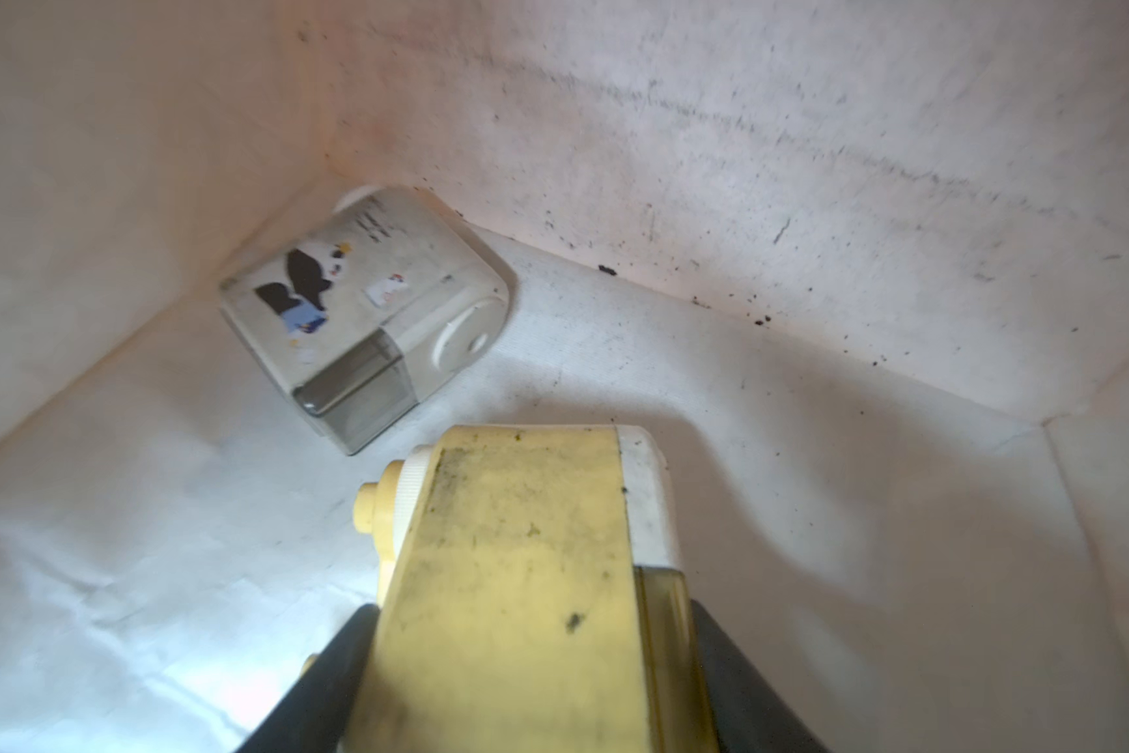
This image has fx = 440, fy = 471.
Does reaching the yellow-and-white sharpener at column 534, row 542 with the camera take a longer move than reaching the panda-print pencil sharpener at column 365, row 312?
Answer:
no
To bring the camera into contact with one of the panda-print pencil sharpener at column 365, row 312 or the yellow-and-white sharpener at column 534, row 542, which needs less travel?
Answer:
the yellow-and-white sharpener
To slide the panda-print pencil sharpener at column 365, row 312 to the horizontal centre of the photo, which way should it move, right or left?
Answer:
right
